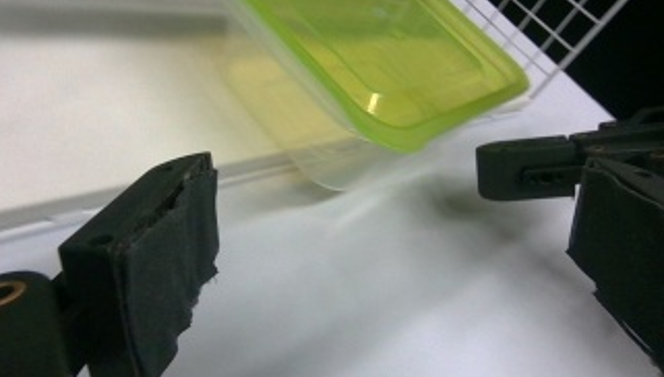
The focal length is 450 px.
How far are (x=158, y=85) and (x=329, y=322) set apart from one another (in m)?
0.118

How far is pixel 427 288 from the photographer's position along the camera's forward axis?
20.2 centimetres

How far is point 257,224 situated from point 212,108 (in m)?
0.054

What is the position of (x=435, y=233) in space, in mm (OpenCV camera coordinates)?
(53, 22, 228)

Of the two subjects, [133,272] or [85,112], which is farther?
[85,112]

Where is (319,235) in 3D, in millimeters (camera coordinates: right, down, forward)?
(-5, 20, 195)

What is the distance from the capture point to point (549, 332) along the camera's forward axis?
0.218m

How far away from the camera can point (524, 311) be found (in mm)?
220

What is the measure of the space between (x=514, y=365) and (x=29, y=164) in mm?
200

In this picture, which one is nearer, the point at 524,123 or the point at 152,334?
the point at 152,334

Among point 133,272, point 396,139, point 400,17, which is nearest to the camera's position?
point 133,272

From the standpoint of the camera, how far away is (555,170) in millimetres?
184

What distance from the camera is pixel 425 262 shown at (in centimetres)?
21.2

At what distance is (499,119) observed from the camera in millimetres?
344

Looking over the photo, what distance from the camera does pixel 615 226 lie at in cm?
8.3

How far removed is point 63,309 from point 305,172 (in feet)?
0.487

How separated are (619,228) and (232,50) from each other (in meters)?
0.191

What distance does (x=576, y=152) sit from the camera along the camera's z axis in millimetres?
183

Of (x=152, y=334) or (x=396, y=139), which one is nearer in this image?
(x=152, y=334)

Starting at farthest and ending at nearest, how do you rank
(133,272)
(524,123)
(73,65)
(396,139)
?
1. (524,123)
2. (73,65)
3. (396,139)
4. (133,272)

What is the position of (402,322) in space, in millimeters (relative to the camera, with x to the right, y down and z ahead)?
(29, 54, 184)

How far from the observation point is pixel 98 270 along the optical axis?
0.065 meters

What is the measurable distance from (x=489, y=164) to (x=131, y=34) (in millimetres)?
168
